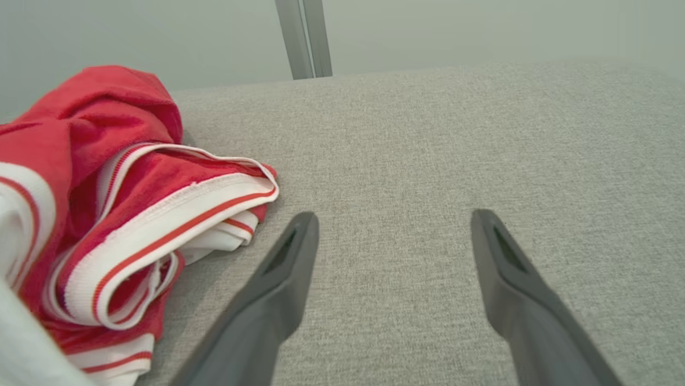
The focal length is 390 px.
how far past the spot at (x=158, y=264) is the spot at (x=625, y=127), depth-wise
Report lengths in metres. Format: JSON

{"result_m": 0.097}

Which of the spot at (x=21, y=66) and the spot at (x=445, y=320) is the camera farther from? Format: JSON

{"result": "spot at (x=21, y=66)"}

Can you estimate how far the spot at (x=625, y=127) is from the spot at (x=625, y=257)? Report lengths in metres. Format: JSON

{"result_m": 0.142}

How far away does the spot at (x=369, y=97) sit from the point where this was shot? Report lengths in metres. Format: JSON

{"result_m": 0.351}

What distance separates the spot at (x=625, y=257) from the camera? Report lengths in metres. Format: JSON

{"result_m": 0.184}

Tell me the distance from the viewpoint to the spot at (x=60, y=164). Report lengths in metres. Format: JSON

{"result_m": 0.169}

